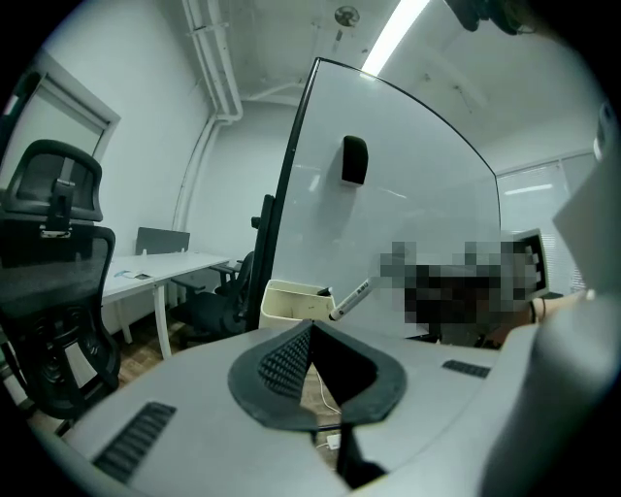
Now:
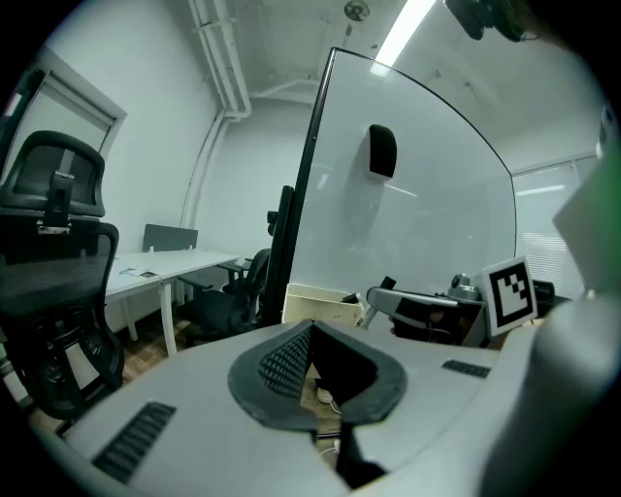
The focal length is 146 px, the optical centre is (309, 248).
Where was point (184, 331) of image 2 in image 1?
[178, 333]
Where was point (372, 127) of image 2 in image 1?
[346, 138]
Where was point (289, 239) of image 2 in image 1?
[270, 242]
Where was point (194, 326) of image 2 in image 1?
[188, 328]
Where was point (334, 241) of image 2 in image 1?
[310, 242]
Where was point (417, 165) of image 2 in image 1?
[391, 171]
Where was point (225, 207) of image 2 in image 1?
[217, 209]
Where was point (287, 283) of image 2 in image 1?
[268, 280]
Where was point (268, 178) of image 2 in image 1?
[258, 180]
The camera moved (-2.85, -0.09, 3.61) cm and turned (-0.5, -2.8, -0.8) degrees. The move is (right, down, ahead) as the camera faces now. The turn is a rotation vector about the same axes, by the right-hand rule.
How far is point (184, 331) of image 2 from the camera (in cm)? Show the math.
Same point in image 1: (178, 333)
Lens distortion: too large to triangulate
Estimated depth: about 109.9 cm
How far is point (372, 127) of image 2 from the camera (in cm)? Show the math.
Same point in image 1: (346, 138)
Lens distortion: too large to triangulate
Estimated depth: about 22.7 cm
